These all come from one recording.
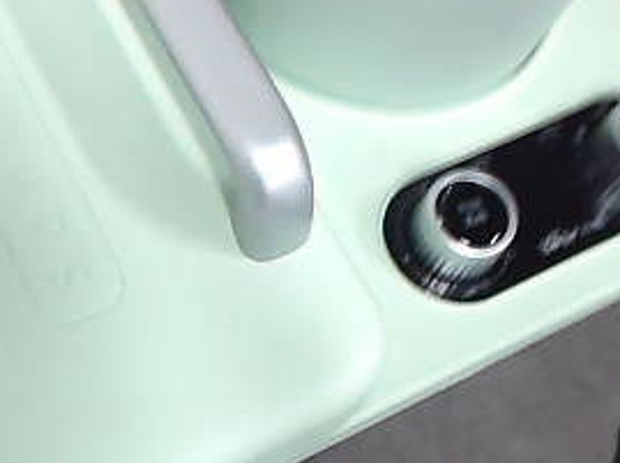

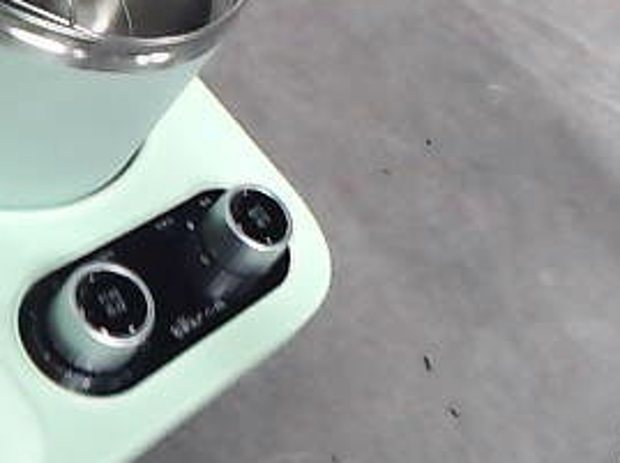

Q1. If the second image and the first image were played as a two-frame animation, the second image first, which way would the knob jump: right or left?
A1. Right.

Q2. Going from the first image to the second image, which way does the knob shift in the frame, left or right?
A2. Left.

